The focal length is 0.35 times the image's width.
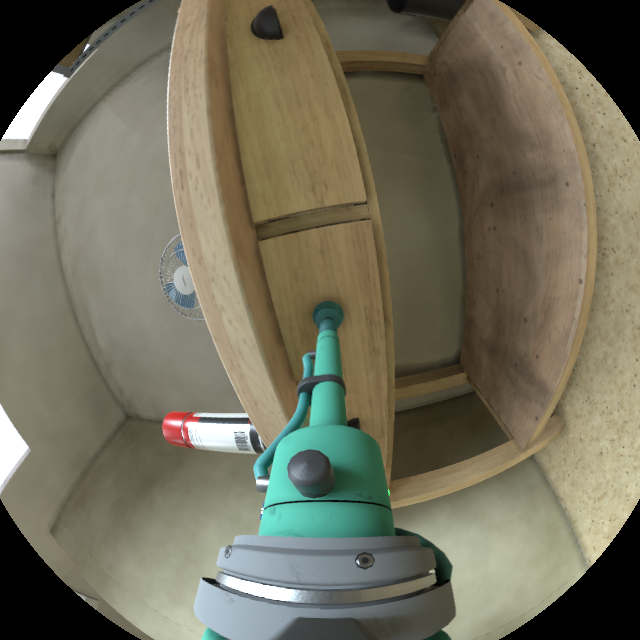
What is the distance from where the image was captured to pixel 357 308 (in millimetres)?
239

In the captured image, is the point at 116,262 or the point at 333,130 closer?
the point at 333,130

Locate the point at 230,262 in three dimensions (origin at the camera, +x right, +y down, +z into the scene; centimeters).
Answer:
(-7.4, -4.7, 16.8)

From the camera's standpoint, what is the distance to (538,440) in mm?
381

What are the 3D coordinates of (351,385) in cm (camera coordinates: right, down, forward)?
(4.1, 8.6, 27.8)

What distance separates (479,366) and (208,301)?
900 millimetres

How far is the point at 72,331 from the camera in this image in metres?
0.860

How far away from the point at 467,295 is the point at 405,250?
0.307 meters

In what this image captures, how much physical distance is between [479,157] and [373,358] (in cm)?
69.1

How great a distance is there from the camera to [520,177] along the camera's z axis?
29.6 centimetres

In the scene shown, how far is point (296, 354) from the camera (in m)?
0.263

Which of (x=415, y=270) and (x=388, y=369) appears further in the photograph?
(x=415, y=270)

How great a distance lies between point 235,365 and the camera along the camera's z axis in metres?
0.206

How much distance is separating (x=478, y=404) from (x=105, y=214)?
2213mm

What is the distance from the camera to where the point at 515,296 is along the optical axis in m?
0.449

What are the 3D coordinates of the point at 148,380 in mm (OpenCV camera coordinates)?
(-1063, 375, 1046)

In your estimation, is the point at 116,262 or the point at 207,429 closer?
the point at 207,429

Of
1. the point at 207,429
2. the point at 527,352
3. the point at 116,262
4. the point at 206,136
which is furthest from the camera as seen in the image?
the point at 116,262

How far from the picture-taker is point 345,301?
236mm

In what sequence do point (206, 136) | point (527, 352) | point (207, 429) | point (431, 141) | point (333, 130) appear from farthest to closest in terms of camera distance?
point (431, 141) > point (527, 352) > point (207, 429) > point (333, 130) > point (206, 136)

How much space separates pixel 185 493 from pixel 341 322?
1.156 meters

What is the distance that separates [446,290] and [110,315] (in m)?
1.756

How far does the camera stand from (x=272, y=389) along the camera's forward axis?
0.215 m
